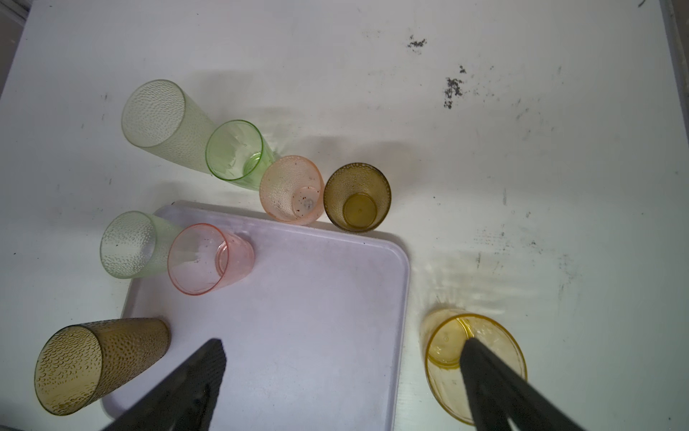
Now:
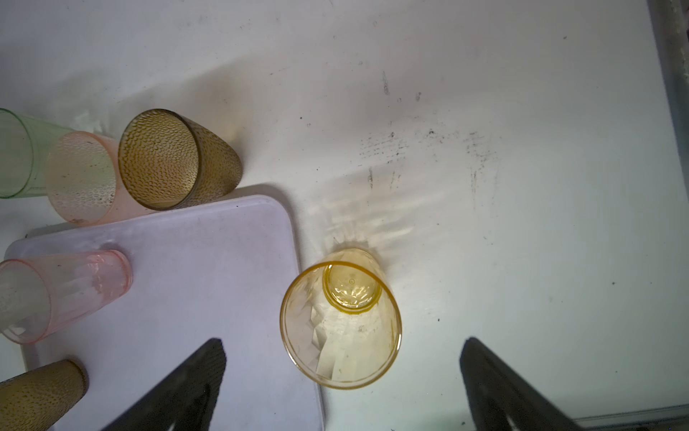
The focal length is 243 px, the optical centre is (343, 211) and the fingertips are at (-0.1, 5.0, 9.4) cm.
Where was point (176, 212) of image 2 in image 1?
[312, 230]
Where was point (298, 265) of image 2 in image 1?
[401, 308]
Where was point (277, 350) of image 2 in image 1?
[359, 378]
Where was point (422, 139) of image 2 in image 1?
[526, 245]
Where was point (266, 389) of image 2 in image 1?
[337, 414]
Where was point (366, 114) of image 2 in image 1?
[485, 213]
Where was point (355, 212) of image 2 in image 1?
[460, 282]
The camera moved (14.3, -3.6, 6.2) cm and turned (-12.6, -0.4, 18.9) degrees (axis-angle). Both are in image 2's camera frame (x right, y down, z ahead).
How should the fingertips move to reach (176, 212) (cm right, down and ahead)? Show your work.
In image 1: (312, 230)
Lens distortion: small
Without the rotation = (312, 230) rotated by (12.6, 0.4, -18.9) degrees = (313, 186)
Parallax in x = 313 - 176 = 137 px
Pixels from centre = 313 - 343 = -30 px
Depth = (focal length * move right - pixels from centre * move ahead) / parallax = (243 * 14.3 - (-30) * 6.2) / 137 = (3474.9 - (-186)) / 137 = 3660.9 / 137 = 26.7 cm
Right of the camera = (x - centre x) * depth / focal length = (176 - 343) * 26.7 / 243 = -18.3 cm
Down from the camera = (y - centre y) * depth / focal length = (212 - 211) * 26.7 / 243 = 0.1 cm
Offset = (right, down, depth) - fingertips = (-18.3, 0.1, 26.7) - (-0.1, 5.0, 9.4) = (-18.2, -4.9, 17.3) cm
Between the fingers? no
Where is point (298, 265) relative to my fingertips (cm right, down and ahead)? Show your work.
In image 1: (401, 308)
Lens distortion: small
Without the rotation = (401, 308) rotated by (12.6, 0.4, -18.9) degrees = (418, 229)
Parallax in x = 418 - 298 = 120 px
Pixels from centre = 418 - 343 = 75 px
Depth = (focal length * move right - pixels from centre * move ahead) / parallax = (243 * 14.3 - 75 * 6.2) / 120 = (3474.9 - 465) / 120 = 3009.9 / 120 = 25.1 cm
Right of the camera ≈ -4.6 cm
Down from the camera ≈ 5.2 cm
Offset = (right, down, depth) - fingertips = (-4.6, 5.2, 25.1) - (-0.1, 5.0, 9.4) = (-4.5, 0.2, 15.7) cm
Between the fingers? no
